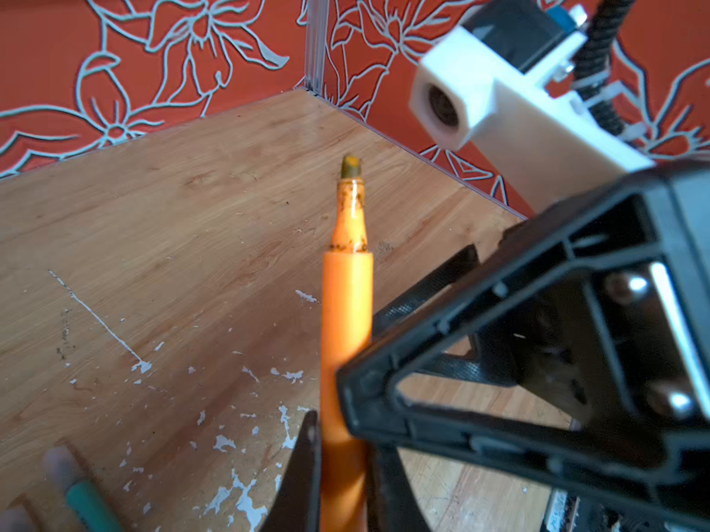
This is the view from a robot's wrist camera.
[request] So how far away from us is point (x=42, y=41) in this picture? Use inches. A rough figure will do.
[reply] 14 inches.
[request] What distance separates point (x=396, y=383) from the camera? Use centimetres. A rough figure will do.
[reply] 8 centimetres.
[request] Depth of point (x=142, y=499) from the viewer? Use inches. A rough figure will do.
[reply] 9 inches.
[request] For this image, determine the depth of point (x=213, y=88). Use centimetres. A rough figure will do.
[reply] 58 centimetres.
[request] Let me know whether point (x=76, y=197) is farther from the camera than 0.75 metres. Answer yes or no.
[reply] No.
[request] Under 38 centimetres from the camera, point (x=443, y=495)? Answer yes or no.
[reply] Yes.
